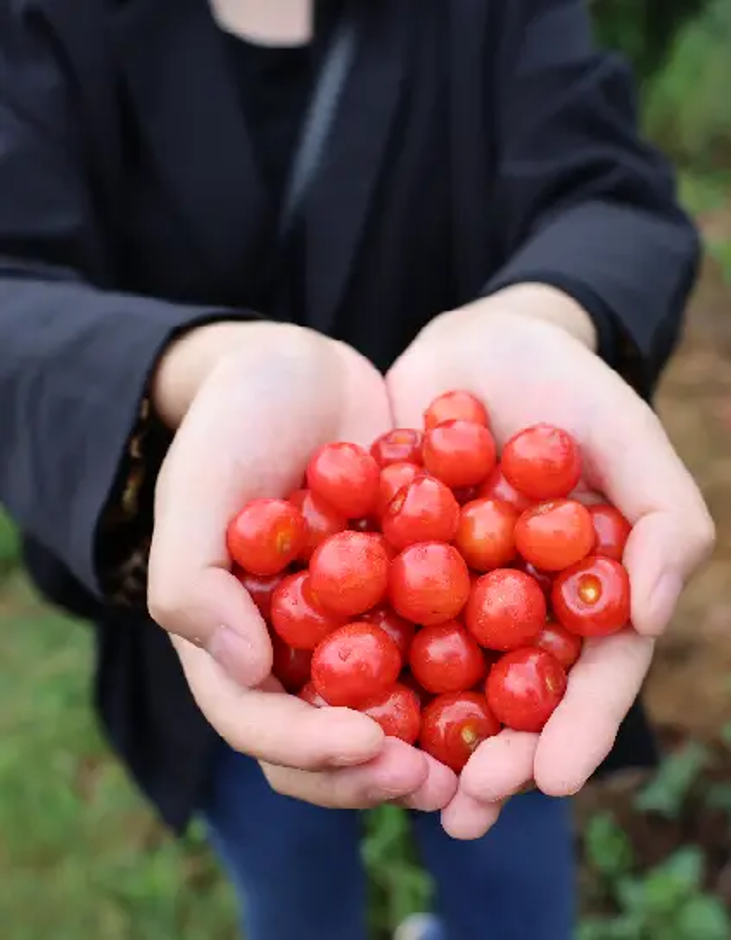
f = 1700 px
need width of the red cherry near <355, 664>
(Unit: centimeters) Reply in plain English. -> To grasp the red cherry near <355, 664>, the gripper must open about 2.4 centimetres.
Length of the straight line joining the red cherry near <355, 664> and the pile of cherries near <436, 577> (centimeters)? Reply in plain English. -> distance from the red cherry near <355, 664> to the pile of cherries near <436, 577> is roughly 3.6 centimetres
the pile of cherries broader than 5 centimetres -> yes
